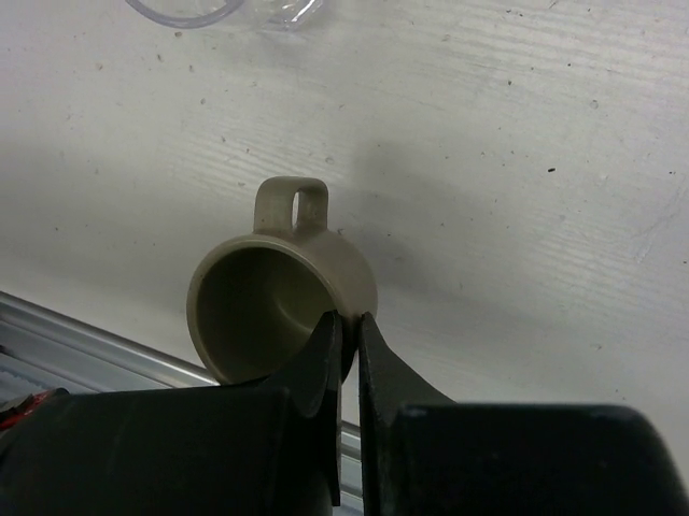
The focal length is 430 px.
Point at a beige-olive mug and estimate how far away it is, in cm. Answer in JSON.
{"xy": [275, 297], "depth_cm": 17.5}
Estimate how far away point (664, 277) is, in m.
0.182
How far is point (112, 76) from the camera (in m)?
0.215
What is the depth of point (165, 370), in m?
0.275
